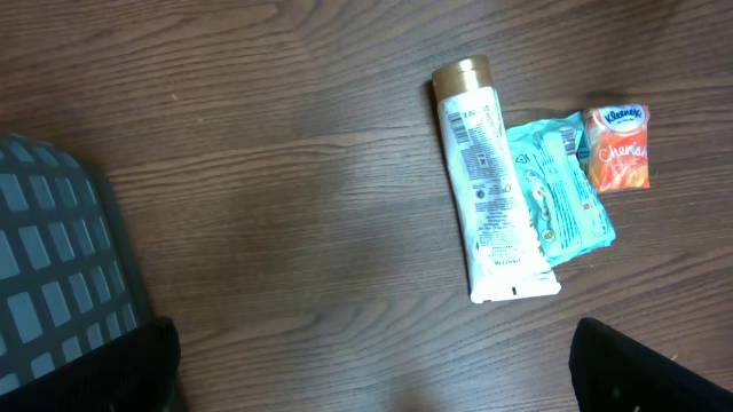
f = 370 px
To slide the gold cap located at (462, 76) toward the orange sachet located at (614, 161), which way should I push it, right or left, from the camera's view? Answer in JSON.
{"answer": "right"}
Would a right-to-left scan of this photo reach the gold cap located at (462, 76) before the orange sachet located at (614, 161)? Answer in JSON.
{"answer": "no"}
